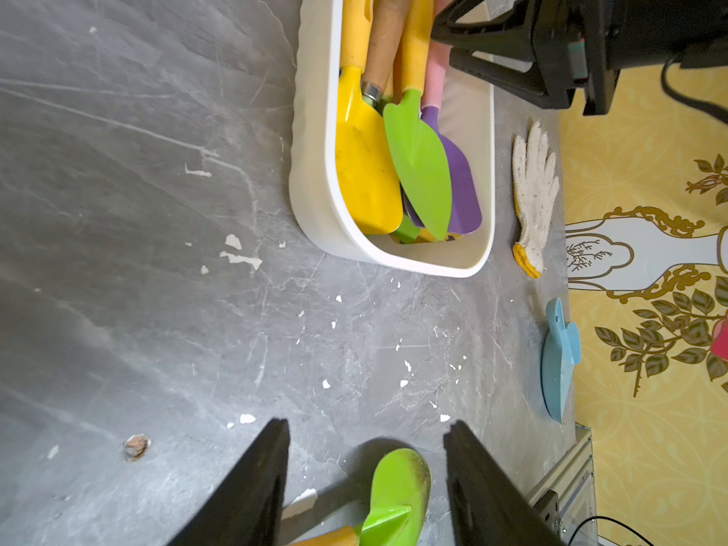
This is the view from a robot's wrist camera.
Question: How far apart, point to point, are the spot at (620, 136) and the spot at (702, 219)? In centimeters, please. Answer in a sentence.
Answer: A string stretched from the spot at (620, 136) to the spot at (702, 219) would measure 18.5 cm.

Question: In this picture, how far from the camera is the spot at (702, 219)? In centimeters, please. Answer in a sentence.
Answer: The distance between the lens and the spot at (702, 219) is 48.8 cm.

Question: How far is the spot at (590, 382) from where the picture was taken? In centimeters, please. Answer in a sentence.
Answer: The camera sees the spot at (590, 382) at a depth of 59.7 cm.

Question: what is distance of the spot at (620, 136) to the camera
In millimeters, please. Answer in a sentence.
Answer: The spot at (620, 136) is at a depth of 563 mm.

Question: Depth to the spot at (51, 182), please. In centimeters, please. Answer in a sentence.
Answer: From the lens, the spot at (51, 182) is about 12.6 cm away.

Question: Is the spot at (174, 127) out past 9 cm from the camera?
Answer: Yep

